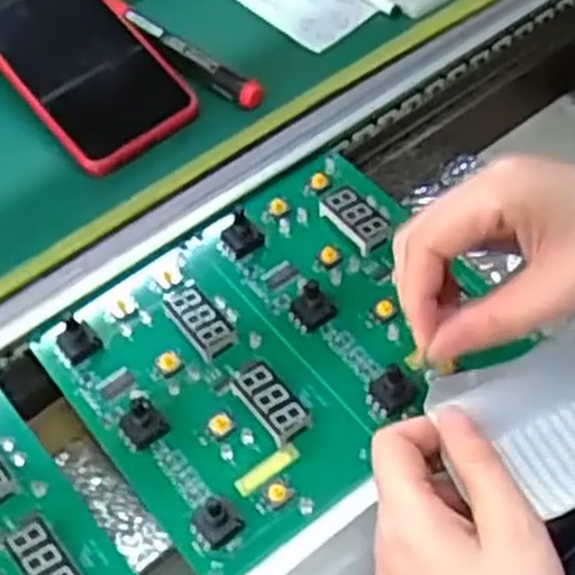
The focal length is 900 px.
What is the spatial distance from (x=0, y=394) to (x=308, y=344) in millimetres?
152

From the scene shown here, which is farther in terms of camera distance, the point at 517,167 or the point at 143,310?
the point at 143,310

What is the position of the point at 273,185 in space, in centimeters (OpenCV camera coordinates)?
(-0.8, -5.6, 50.1)

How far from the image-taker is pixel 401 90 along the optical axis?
531 millimetres

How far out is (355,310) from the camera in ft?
1.48

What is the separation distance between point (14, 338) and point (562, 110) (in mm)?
430

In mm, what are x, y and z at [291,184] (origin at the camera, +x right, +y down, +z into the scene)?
(2, -57, 503)

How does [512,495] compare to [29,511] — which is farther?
[29,511]

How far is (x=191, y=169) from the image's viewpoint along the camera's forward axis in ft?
1.62

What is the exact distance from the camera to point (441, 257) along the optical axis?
1.093 ft

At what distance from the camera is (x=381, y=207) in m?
0.48

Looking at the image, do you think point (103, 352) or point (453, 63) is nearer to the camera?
point (103, 352)

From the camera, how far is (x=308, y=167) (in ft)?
1.67

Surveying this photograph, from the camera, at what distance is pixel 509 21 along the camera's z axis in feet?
1.83

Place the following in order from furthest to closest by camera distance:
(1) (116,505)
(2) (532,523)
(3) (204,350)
(1) (116,505) → (3) (204,350) → (2) (532,523)

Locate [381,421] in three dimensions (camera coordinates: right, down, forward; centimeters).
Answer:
(4.4, 6.3, 41.7)

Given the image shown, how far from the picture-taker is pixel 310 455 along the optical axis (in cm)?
40.9

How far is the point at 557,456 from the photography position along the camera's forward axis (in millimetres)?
358

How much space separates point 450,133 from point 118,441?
325 mm

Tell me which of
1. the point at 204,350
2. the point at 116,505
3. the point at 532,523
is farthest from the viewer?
the point at 116,505

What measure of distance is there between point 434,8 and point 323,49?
7.1 cm

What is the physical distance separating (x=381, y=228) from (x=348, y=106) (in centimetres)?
9.1

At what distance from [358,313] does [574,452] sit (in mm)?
132
